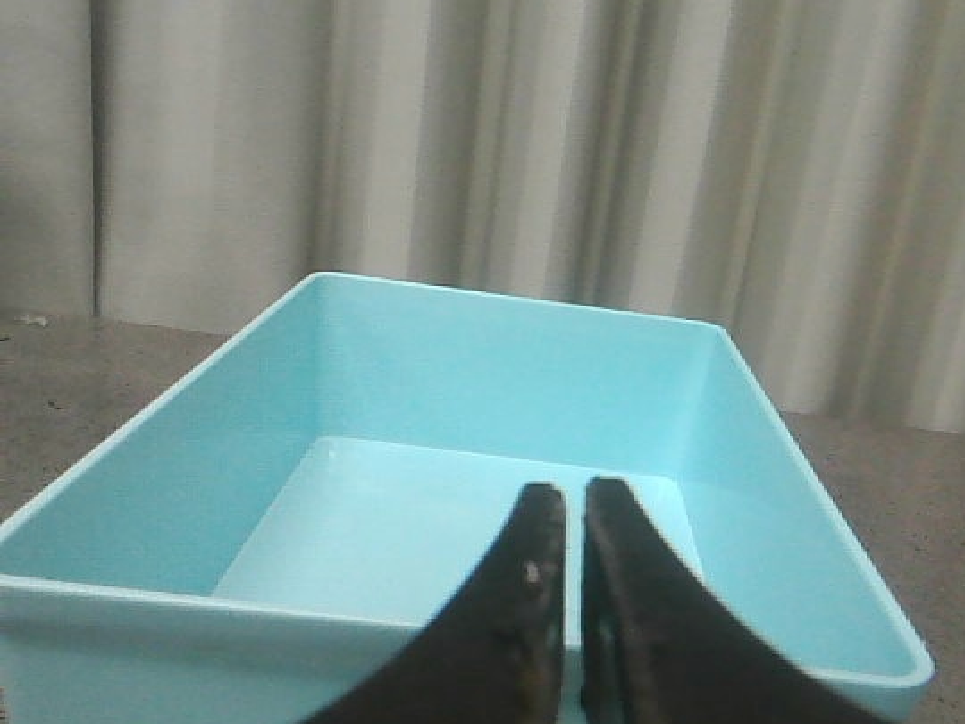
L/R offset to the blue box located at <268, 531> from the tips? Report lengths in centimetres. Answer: 13.7 centimeters left
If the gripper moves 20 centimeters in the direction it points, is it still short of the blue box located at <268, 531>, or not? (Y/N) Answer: Y
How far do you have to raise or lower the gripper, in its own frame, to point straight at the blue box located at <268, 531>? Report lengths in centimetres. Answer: 15.6 centimeters down
